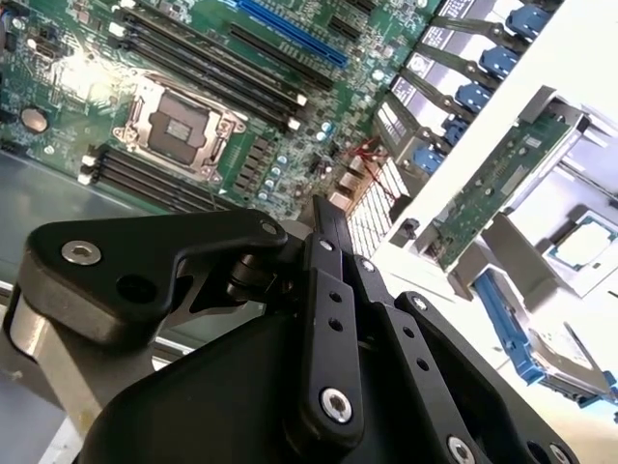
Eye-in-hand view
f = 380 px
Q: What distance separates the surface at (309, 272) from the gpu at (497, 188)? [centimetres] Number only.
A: 27.6
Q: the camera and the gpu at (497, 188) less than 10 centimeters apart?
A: no
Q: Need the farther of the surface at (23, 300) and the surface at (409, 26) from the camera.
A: surface at (409, 26)
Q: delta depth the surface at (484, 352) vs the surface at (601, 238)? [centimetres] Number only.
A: 12.0
